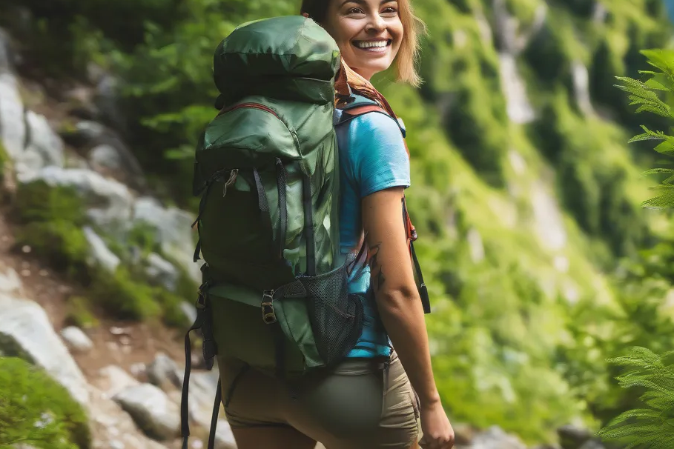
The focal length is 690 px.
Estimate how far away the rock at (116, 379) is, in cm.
398.0
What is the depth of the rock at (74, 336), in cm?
405.5
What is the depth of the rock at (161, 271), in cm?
476.6
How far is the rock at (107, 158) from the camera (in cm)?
528.9
